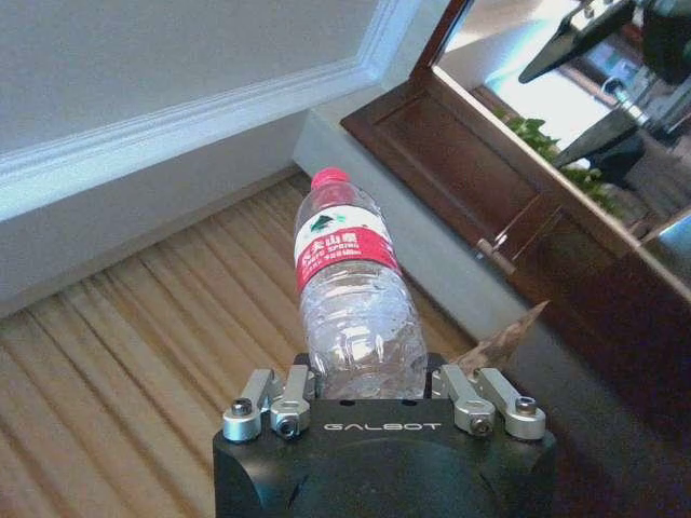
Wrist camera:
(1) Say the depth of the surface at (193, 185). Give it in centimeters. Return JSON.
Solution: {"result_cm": 231}
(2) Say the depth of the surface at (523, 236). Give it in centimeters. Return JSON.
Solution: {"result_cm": 231}
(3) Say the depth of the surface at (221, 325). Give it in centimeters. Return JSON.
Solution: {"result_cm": 251}
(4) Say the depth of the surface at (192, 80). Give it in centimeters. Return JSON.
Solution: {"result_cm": 204}
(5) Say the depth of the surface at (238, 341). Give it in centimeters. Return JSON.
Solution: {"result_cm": 249}
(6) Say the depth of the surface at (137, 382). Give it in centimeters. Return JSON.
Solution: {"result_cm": 213}
